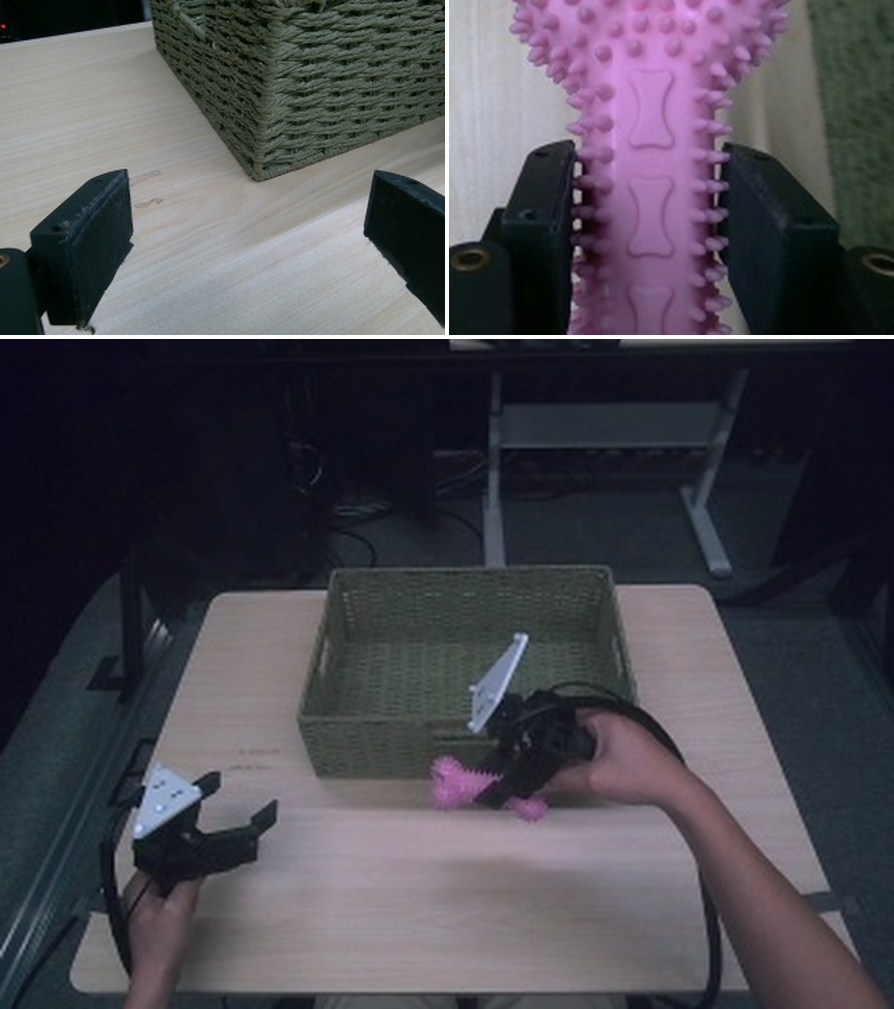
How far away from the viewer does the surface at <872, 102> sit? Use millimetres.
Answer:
around 189 millimeters
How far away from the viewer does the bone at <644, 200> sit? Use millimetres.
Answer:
around 84 millimeters
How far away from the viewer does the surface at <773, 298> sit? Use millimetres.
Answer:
around 75 millimeters
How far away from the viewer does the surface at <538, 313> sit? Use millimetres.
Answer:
around 71 millimeters
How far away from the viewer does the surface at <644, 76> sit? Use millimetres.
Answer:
around 85 millimeters
